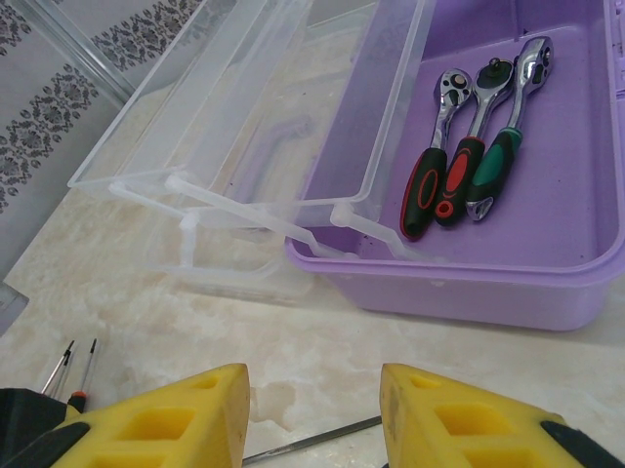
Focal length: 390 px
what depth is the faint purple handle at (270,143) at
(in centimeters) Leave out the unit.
40.5
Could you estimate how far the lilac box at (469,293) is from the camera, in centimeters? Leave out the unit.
17.2
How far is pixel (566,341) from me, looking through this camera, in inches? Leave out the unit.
7.3
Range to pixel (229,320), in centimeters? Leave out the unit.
29.8
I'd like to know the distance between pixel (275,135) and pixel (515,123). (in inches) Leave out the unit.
9.3
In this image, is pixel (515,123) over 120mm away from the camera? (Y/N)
Y
